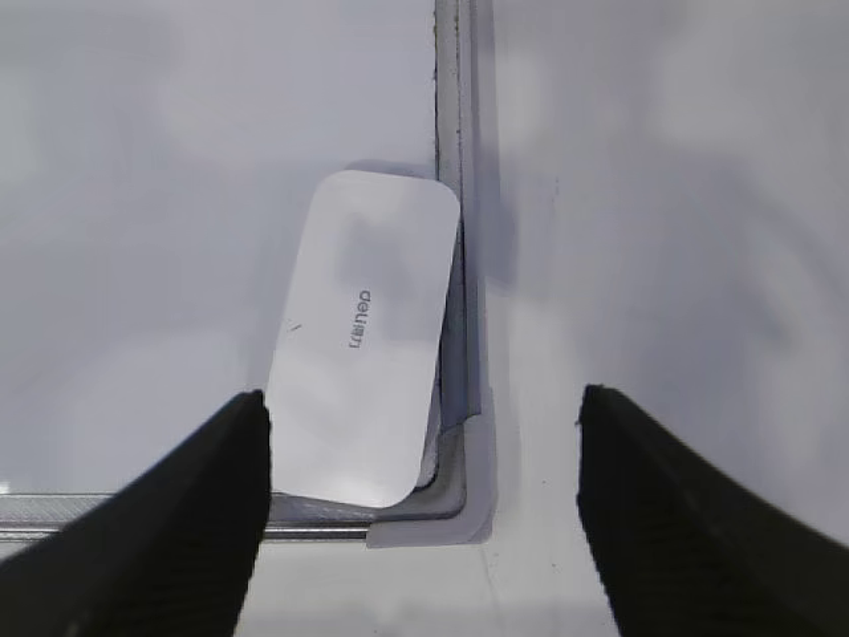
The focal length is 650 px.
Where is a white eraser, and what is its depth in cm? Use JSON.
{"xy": [358, 344], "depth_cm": 24.0}
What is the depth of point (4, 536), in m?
0.252
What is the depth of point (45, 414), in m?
0.267
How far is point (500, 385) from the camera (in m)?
0.277
